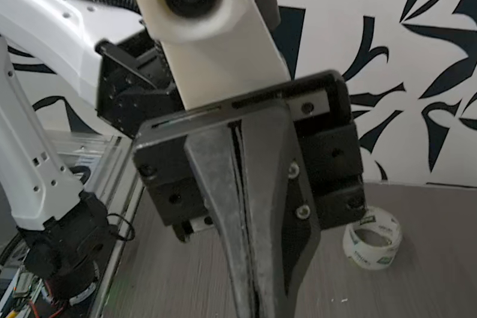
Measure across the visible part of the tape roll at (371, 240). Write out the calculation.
Physical size ≈ 10.0 cm
Edges: (356, 263), (389, 213)
Size in pixels = √((389 − 356)² + (263 − 213)²) = 60 px
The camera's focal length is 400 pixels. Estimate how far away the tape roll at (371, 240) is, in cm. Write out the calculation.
Depth = focal length × physical size / size in pixels = 400 × 10.0 / 60 = 66.7 cm
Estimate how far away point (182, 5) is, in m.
0.138
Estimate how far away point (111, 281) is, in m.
0.572
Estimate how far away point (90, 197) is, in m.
0.486
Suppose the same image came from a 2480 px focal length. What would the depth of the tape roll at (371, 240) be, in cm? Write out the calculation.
Depth = focal length × physical size / size in pixels = 2480 × 10.0 / 60 = 413.3 cm
